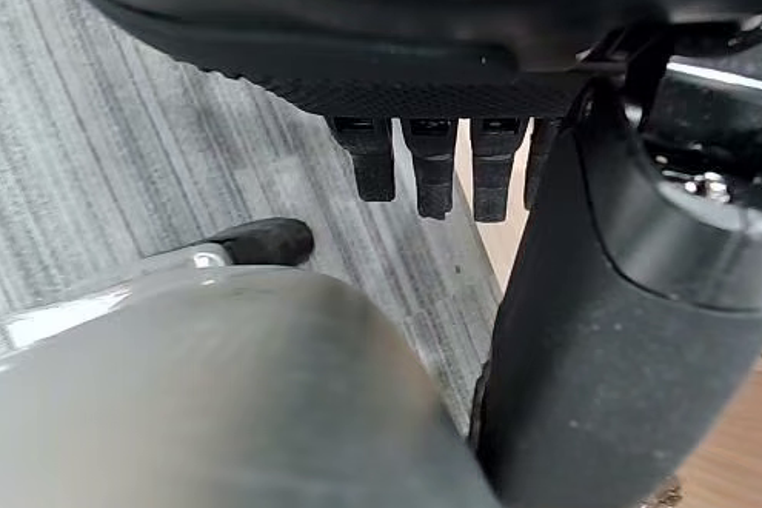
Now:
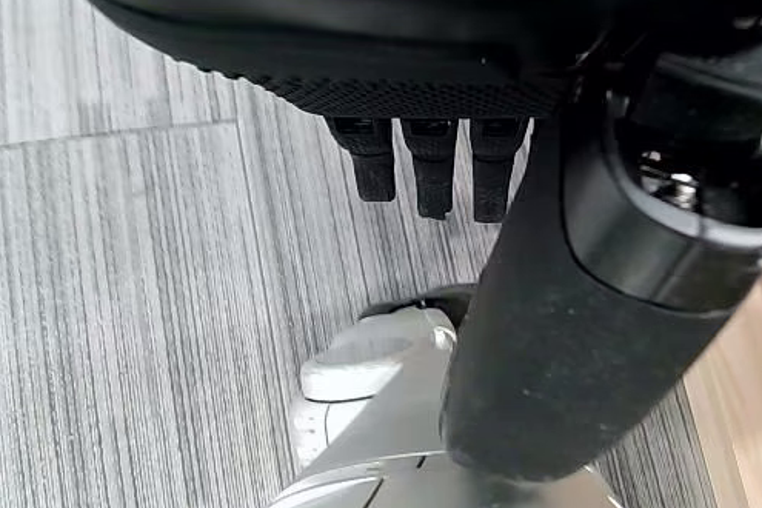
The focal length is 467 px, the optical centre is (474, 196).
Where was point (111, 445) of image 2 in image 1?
out of view
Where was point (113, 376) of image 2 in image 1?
out of view
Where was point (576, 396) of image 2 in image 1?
on the gripper
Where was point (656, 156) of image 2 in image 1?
on the gripper
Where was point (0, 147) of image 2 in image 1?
out of view
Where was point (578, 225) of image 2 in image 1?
on the gripper
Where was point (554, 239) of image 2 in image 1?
on the gripper
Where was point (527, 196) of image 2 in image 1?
on the gripper
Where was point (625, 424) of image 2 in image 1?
on the gripper
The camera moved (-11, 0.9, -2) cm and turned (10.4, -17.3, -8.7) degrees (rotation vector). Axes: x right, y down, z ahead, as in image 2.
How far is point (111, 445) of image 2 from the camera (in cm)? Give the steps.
Same point in image 1: out of view, so can't triangulate
Estimated depth ~ 48.3 cm
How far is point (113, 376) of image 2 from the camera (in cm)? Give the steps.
Same point in image 1: out of view, so can't triangulate
Estimated depth ~ 49.5 cm
